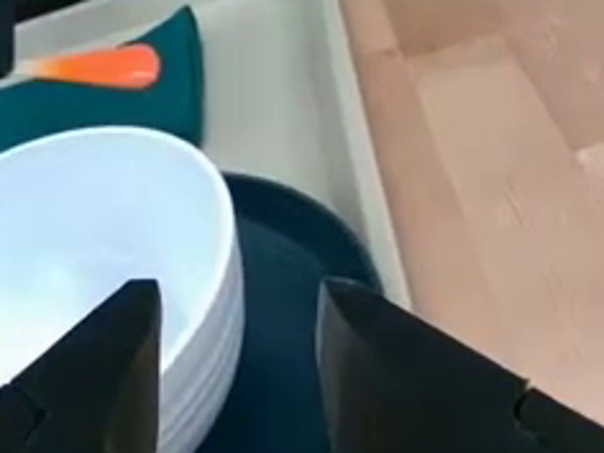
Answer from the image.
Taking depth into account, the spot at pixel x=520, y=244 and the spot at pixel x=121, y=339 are 252 millimeters apart.
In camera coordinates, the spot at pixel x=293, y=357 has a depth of 281 millimeters.
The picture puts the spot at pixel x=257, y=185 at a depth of 325 millimeters.
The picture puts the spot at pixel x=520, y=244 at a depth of 318 millimeters.
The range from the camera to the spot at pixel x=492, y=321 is 295 millimeters.
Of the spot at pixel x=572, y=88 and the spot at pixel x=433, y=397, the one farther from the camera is the spot at pixel x=572, y=88.
